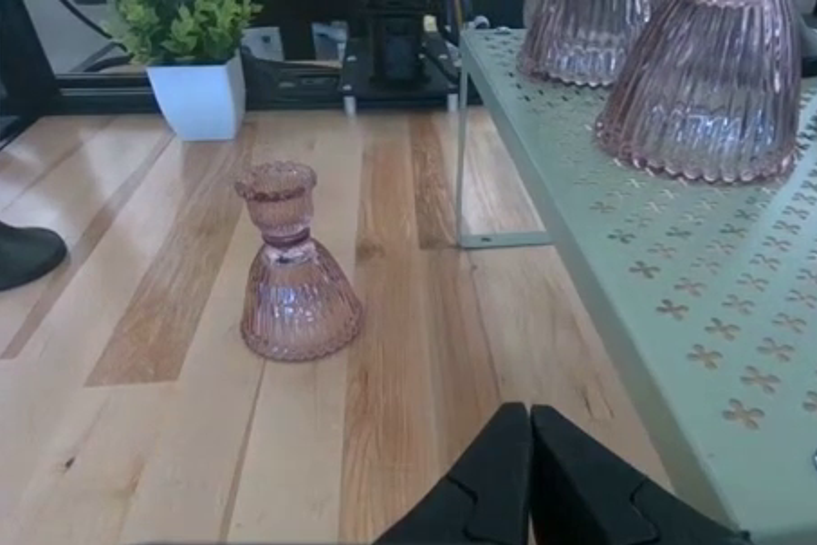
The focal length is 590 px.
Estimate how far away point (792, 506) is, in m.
0.09
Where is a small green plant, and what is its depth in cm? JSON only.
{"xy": [174, 33], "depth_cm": 46.9}
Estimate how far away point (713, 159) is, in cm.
18.1
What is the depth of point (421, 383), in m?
0.30
